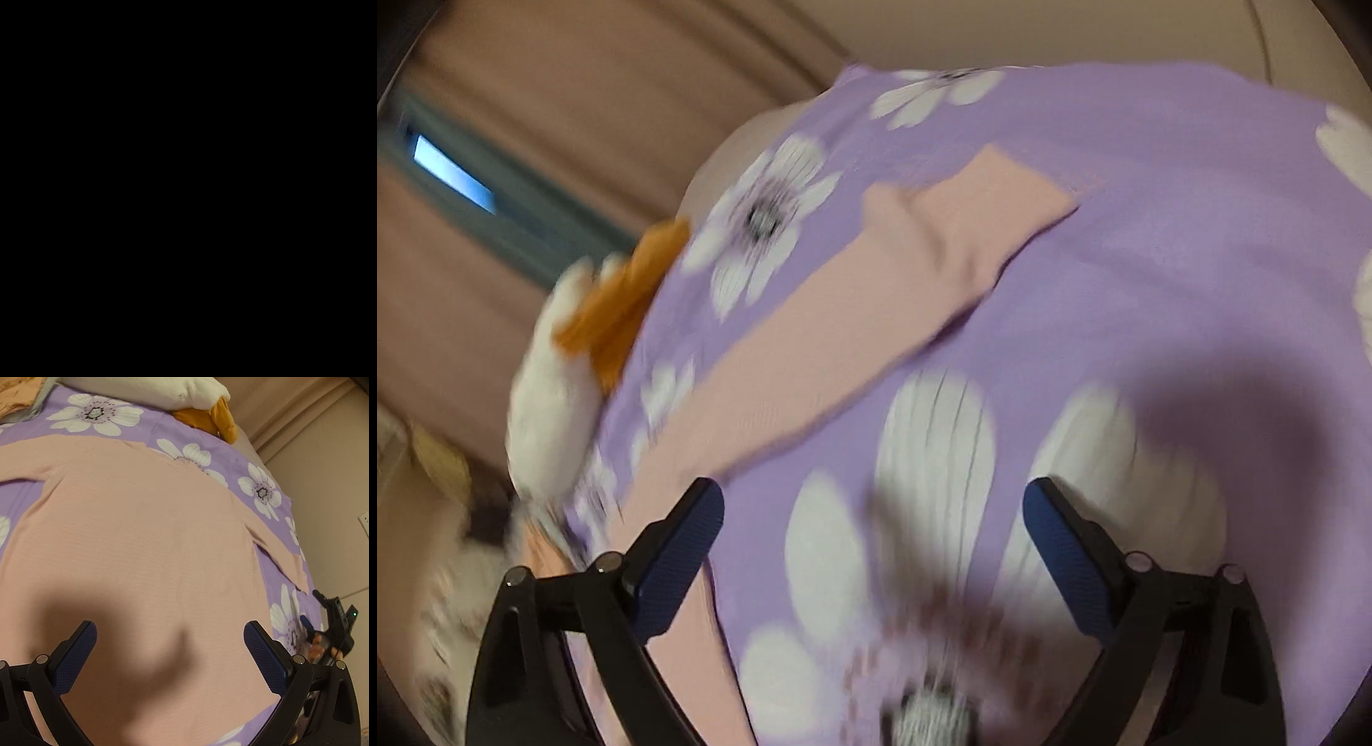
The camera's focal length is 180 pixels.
distance the point at (216, 527) and the point at (63, 552)
I need it in cm.
Answer:
Approximately 23.7 cm
How far back from the lens is the point at (216, 527), in cm?
Answer:
Approximately 29.4 cm
Can you tell if the point at (36, 637) is closer to the camera than the point at (164, 644)? True or false?
Answer:
True
